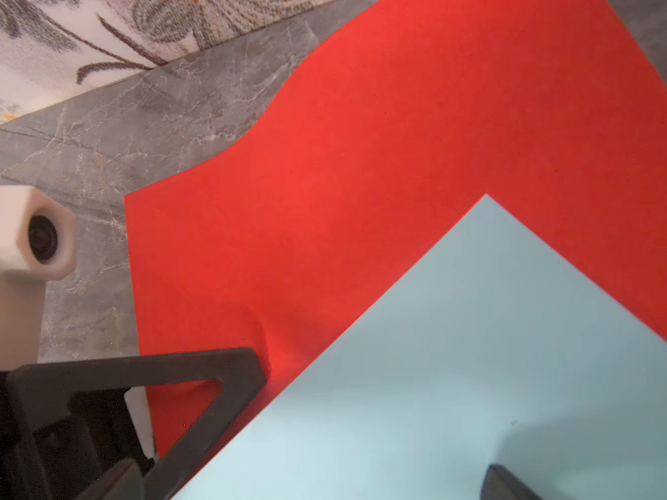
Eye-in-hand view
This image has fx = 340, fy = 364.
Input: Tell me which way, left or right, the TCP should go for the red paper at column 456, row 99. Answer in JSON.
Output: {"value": "right"}
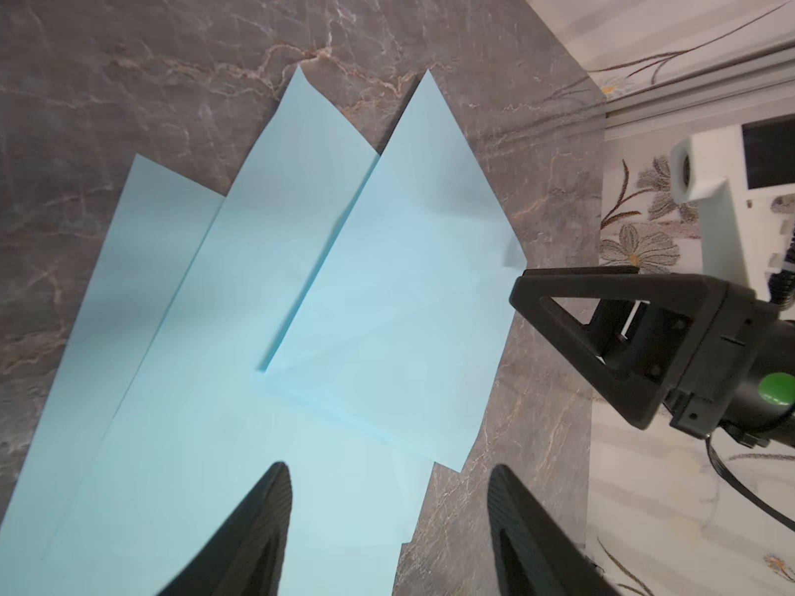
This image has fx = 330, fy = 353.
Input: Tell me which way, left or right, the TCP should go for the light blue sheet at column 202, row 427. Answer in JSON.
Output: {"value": "left"}
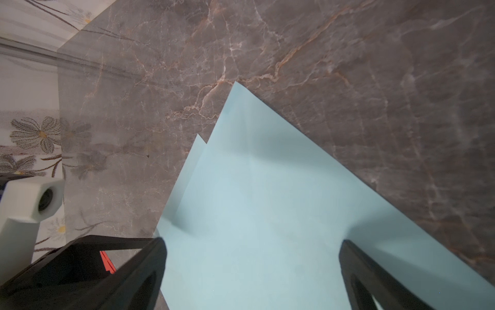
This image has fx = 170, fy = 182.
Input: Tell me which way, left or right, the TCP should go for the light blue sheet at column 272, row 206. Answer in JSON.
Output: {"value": "right"}
